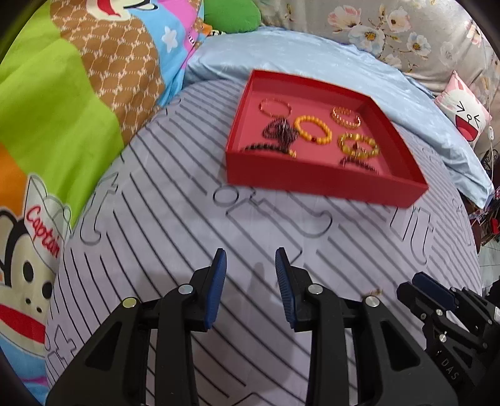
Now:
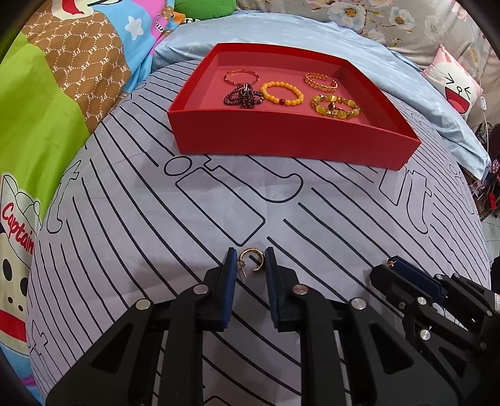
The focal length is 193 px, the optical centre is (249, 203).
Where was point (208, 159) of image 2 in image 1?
[253, 192]
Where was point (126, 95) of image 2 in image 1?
[159, 108]
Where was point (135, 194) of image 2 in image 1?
[185, 219]
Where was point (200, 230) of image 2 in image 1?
[249, 257]
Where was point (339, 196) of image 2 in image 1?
[358, 232]
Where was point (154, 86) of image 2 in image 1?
[190, 105]
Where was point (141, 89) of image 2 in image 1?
[176, 105]
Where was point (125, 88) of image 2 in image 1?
[158, 101]
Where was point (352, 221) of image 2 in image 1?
[367, 253]
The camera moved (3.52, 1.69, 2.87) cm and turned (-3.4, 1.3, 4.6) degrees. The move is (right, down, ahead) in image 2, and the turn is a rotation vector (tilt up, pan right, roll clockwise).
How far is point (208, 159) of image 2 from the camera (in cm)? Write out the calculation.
Same point in image 1: (253, 192)
Lens distortion: small
With the camera's turn undone = (253, 192) rotated by (3.4, -1.3, -4.6) degrees = (247, 180)
Shift in x = 247 - 208 = 39 px
Pixels from centre = 247 - 249 = -2 px
Depth = (focal length * move right - pixels from centre * move ahead) / shift = (193 * 3.52 - (-2) * 2.87) / 39 = (679.36 - (-5.74)) / 39 = 685.1 / 39 = 17.6 cm
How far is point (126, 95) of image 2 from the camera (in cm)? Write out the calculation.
Same point in image 1: (159, 108)
Lens distortion: too large to triangulate
Depth ≈ 25.0 cm
